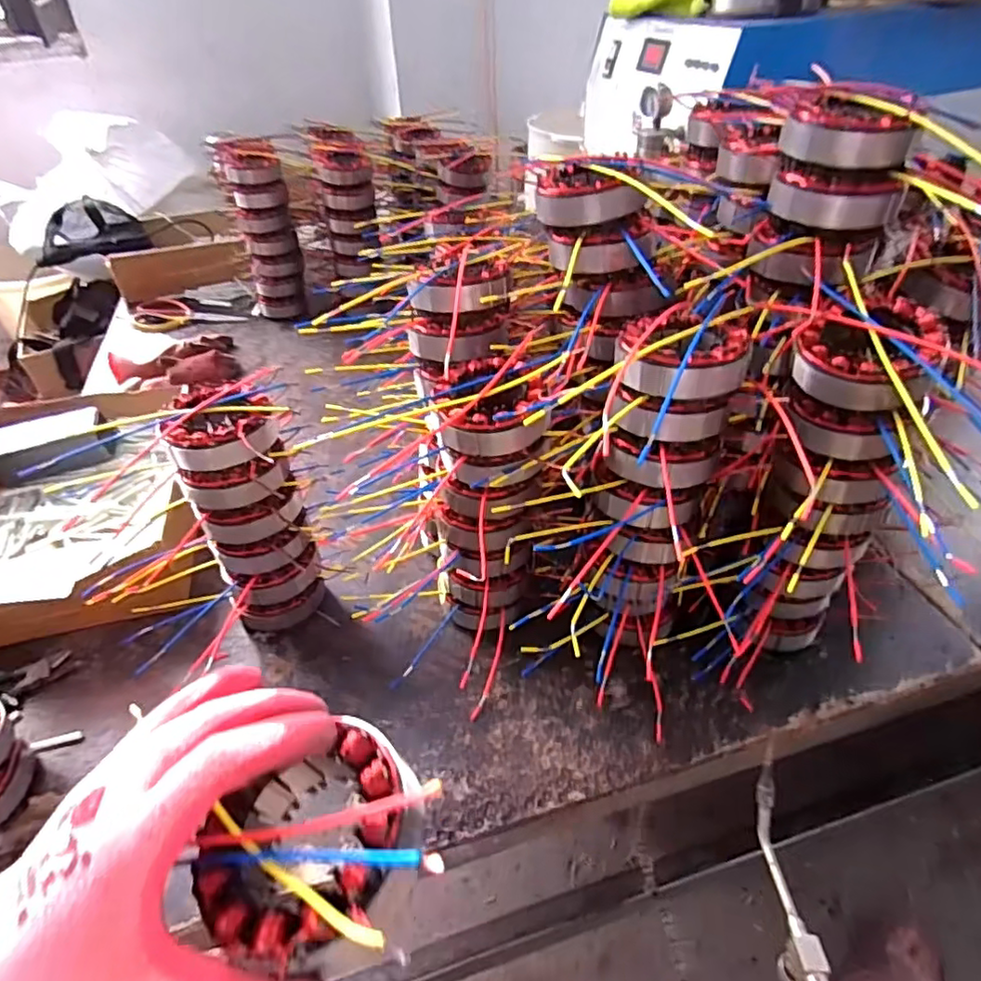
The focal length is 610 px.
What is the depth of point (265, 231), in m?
1.048
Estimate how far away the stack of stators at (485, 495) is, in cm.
51.8
